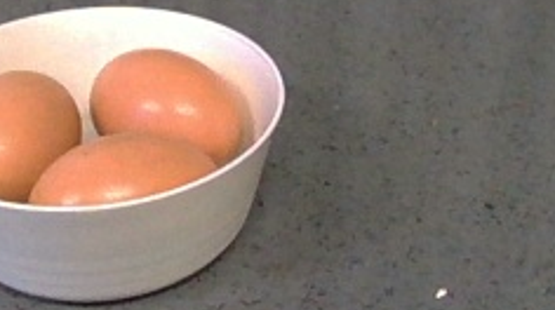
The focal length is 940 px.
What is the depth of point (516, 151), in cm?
33.6
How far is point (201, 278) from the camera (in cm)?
28.0
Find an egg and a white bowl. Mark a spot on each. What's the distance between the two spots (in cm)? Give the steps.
Egg: pixel (149, 90), depth: about 29.8 cm
White bowl: pixel (81, 254), depth: about 24.8 cm
Offset across the image: about 4.6 cm
Depth offset = 29.8 - 24.8 = 5.0 cm
Straight-line distance = sqrt(offset across the image^2 + depth offset^2) = sqrt(4.6^2 + 5.0^2) = 6.8 cm
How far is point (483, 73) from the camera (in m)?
0.386
